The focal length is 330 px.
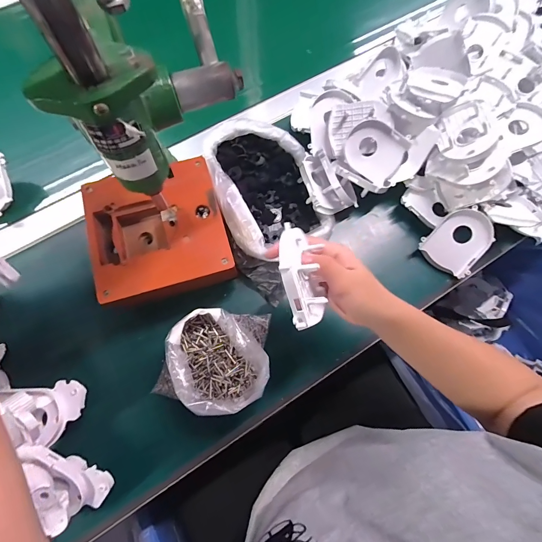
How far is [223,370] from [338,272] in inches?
6.66

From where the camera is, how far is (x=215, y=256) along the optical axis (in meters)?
0.371

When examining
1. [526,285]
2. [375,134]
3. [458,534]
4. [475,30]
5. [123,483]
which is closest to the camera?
[458,534]

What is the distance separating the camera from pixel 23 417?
0.306 meters

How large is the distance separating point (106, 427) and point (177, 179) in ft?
0.974

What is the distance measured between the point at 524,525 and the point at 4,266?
1.634 ft

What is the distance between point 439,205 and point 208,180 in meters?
0.308

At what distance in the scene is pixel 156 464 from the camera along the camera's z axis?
380 millimetres

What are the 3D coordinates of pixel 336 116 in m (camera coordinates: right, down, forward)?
(0.087, -0.204, 0.435)

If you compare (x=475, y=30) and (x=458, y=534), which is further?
(x=475, y=30)

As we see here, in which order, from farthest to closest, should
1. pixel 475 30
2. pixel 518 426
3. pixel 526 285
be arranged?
pixel 526 285, pixel 475 30, pixel 518 426

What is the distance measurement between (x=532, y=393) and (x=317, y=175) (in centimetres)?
34.6

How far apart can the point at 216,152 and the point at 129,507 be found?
0.428m

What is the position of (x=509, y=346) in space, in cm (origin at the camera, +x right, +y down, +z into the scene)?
(62.3, 19.9, 86.1)

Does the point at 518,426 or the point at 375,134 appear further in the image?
the point at 375,134

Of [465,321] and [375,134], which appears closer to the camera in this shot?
[375,134]

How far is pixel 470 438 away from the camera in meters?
0.293

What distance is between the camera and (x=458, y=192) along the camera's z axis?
429mm

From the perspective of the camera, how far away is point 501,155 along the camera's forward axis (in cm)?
38.8

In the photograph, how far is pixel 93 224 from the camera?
37.7 cm

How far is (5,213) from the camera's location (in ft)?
1.474

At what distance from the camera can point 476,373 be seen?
0.346m

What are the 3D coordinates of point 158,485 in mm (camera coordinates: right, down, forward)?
(-128, 243, 374)
